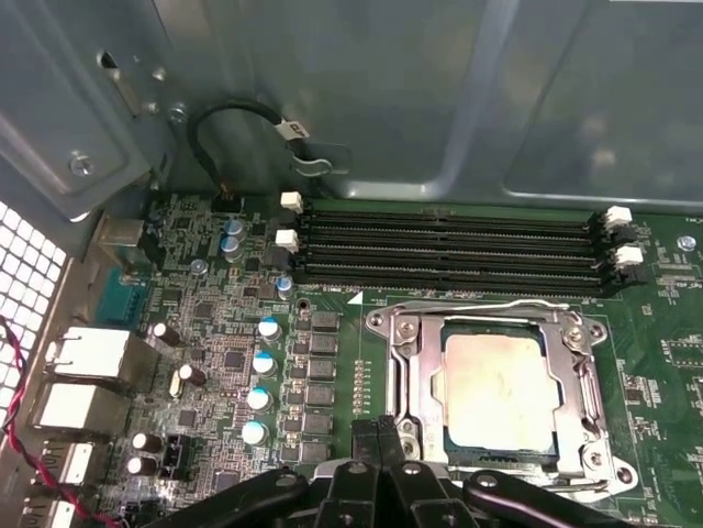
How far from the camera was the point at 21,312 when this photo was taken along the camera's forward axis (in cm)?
13.9

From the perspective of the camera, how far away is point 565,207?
0.211 m

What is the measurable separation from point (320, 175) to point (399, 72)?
2.57 inches

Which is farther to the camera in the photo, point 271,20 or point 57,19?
point 271,20

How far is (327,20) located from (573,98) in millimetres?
92

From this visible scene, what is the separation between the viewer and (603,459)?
15.8 cm

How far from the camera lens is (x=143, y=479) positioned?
16.0 cm

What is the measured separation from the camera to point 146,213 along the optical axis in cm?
21.0

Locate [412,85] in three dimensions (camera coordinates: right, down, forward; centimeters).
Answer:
(2.3, -6.7, 15.8)

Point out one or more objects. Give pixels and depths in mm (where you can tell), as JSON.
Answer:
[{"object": "cpu cover", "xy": [414, 363], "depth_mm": 174}, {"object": "thin wire lever", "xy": [484, 307]}]

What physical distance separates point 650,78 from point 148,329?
0.698ft

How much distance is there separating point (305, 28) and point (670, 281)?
190mm

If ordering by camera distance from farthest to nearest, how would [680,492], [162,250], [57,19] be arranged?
[162,250] → [680,492] → [57,19]

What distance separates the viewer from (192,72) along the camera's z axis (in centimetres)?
15.5

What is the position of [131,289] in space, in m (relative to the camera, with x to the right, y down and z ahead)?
(-0.094, 0.009, 0.187)

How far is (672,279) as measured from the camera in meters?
0.197

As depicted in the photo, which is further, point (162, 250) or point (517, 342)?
point (162, 250)

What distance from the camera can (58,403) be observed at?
0.476 ft
